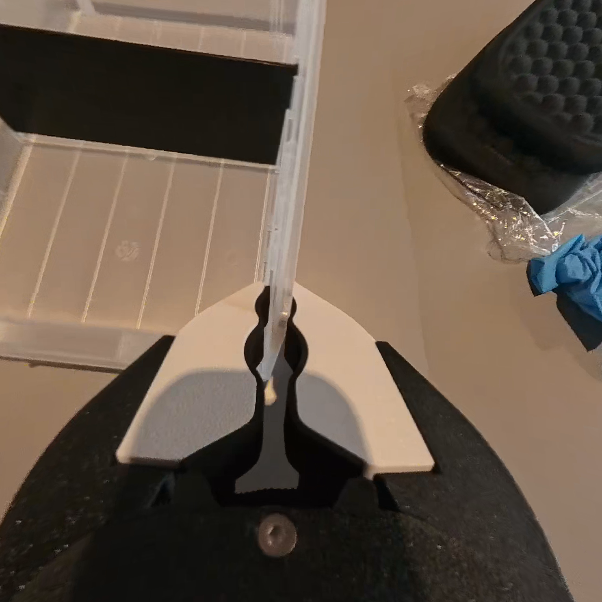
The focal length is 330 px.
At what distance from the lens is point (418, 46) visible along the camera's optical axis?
0.29 m

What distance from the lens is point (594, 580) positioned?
0.20 meters

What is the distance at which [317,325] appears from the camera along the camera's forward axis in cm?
10.3

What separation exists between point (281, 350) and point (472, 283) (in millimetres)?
144

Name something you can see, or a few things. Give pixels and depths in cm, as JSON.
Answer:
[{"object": "black divider", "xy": [103, 93], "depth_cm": 18.4}]

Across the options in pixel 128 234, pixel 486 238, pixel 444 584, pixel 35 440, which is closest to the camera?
pixel 444 584

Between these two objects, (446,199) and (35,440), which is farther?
(446,199)

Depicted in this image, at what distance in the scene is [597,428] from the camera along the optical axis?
8.76 inches

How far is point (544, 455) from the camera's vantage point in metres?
0.21

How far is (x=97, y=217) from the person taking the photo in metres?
0.21

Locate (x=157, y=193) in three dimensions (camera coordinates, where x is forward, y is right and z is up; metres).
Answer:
(0.223, -0.102, 0.075)

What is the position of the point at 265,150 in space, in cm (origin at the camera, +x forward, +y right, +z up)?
(22.1, -2.5, 10.1)

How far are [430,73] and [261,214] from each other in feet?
0.65

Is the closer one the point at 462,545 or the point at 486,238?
the point at 462,545

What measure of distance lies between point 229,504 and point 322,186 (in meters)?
0.21

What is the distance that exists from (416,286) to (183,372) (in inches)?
7.39

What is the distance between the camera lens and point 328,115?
261 millimetres

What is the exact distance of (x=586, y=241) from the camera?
0.839ft
